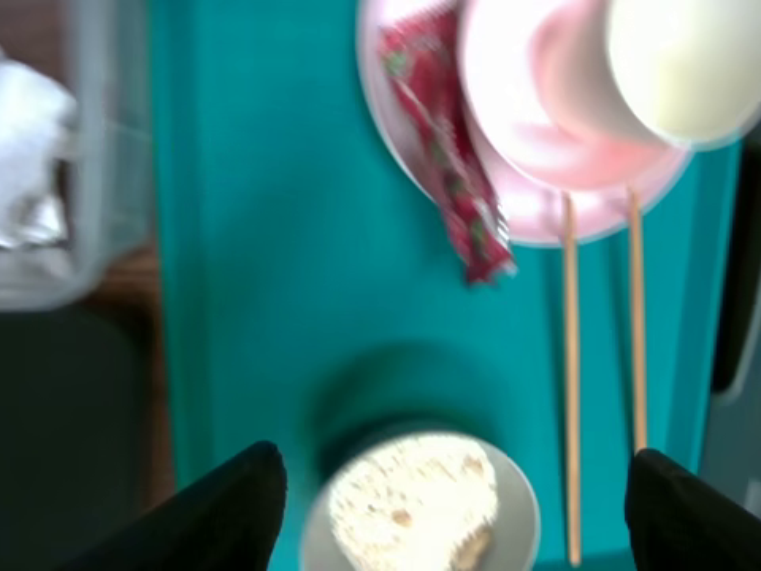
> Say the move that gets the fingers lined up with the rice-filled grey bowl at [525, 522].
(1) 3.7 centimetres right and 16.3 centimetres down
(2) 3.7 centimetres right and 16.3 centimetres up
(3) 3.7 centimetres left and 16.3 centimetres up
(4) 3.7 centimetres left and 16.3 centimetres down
(1) 3.7 centimetres right and 16.3 centimetres down
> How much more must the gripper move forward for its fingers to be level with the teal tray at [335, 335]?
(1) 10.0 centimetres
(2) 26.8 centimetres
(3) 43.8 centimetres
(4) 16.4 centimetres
(4) 16.4 centimetres
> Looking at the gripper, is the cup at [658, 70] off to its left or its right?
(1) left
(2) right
(2) right
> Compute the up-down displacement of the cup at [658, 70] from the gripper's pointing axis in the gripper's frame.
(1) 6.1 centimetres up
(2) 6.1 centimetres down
(1) 6.1 centimetres up
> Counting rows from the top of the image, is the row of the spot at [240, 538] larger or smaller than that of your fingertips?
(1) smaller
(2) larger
(2) larger
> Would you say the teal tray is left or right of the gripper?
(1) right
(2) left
(2) left
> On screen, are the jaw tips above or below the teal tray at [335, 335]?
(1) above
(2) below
(2) below
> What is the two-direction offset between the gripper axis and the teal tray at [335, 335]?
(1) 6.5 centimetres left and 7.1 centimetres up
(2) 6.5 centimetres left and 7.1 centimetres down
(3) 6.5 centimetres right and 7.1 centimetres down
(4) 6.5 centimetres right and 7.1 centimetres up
(2) 6.5 centimetres left and 7.1 centimetres down
